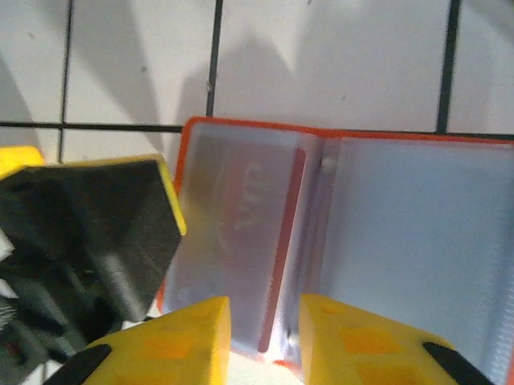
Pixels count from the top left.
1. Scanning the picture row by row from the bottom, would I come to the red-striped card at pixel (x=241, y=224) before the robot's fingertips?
no
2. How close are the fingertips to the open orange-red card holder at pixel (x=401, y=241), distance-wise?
5.9 centimeters
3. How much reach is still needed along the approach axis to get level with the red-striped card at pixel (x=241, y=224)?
5.1 centimeters
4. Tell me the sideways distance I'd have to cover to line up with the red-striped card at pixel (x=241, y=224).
left 0.9 centimeters
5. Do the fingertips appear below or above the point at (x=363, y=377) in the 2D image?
above
